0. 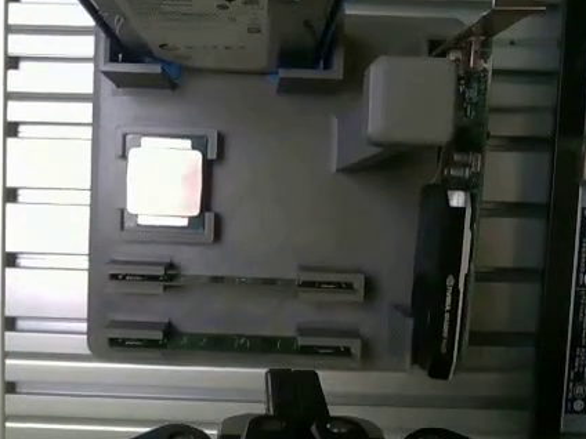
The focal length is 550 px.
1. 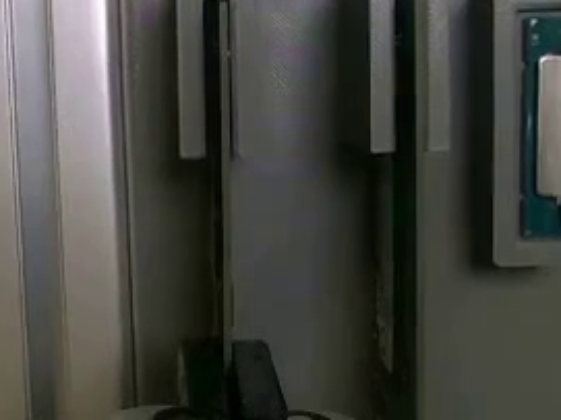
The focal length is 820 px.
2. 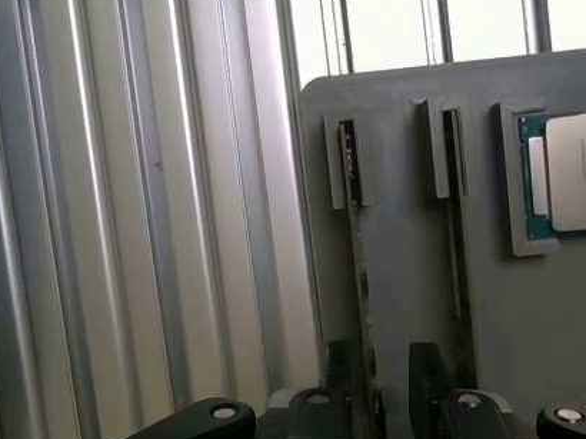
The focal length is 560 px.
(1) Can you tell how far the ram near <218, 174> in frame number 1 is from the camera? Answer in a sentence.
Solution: In camera coordinates, the ram near <218, 174> in frame number 1 has a depth of 163 mm.
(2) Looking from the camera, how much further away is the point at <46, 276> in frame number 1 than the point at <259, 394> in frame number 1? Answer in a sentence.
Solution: Subtracting the depth of the point at <259, 394> in frame number 1 from that of the point at <46, 276> in frame number 1 gives 54 mm.
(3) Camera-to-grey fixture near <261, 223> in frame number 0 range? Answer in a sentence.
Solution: The image puts the grey fixture near <261, 223> in frame number 0 at a depth of 320 mm.
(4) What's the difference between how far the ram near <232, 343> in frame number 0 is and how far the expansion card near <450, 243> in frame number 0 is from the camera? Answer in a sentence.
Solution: From the camera, the ram near <232, 343> in frame number 0 is more distant than the expansion card near <450, 243> in frame number 0 by 66 mm.
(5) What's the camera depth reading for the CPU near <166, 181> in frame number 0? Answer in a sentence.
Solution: The distance from the camera to the CPU near <166, 181> in frame number 0 is 302 mm.
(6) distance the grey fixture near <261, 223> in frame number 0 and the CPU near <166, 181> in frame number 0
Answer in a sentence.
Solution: Between the grey fixture near <261, 223> in frame number 0 and the CPU near <166, 181> in frame number 0, the distance is 60 mm.
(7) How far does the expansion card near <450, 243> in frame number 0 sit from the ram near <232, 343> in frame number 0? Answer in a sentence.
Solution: The straight-line distance between the ram near <232, 343> in frame number 0 and the expansion card near <450, 243> in frame number 0 is 140 mm.
